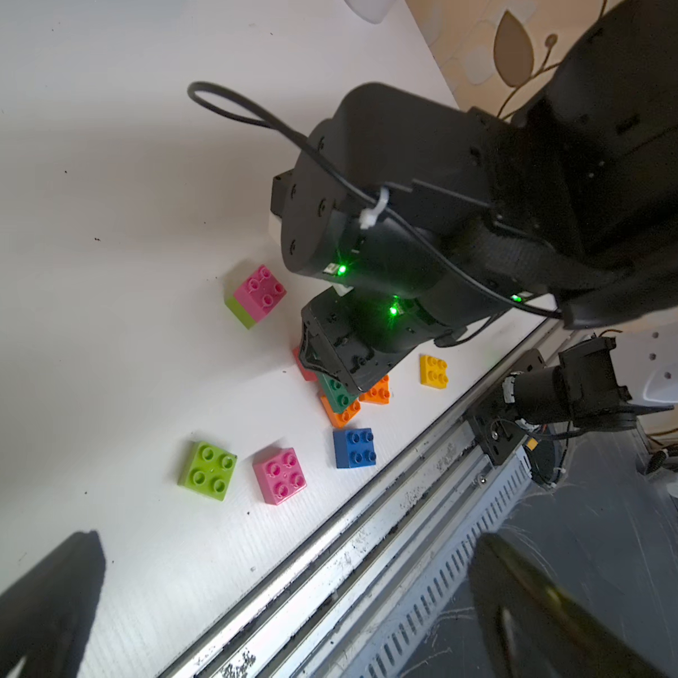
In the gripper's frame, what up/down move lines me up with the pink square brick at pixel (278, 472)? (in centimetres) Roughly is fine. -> Shift 13 cm down.
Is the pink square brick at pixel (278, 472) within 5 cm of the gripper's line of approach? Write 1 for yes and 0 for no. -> 0
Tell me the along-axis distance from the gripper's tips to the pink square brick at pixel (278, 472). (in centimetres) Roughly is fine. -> 16 cm along the approach axis.
